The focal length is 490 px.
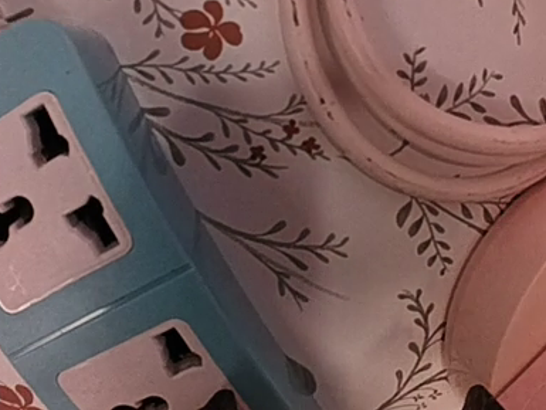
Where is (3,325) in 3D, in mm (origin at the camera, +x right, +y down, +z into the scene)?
(-53, 24, 83)

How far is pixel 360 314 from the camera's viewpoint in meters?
0.132

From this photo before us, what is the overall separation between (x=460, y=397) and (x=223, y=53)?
0.128m

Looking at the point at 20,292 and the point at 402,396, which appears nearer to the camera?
the point at 20,292

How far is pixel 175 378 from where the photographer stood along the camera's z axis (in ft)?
0.294

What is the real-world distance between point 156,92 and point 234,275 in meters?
0.050

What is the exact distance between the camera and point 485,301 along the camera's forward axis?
0.117 meters

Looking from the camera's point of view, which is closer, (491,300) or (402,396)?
(491,300)

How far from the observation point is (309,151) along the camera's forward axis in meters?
0.119

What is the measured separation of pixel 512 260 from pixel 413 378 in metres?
0.051

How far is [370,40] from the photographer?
0.113 metres

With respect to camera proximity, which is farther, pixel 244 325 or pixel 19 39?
pixel 244 325

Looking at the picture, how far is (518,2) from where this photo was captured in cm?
11.5

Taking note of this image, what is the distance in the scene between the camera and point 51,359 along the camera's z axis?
0.282 ft

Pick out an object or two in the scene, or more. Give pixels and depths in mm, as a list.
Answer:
- blue power strip (58,251): 80 mm

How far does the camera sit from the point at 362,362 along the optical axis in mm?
136

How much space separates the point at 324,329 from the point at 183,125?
67 millimetres

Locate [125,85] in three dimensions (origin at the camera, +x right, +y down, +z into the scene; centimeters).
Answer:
(-3.3, -2.6, 10.3)
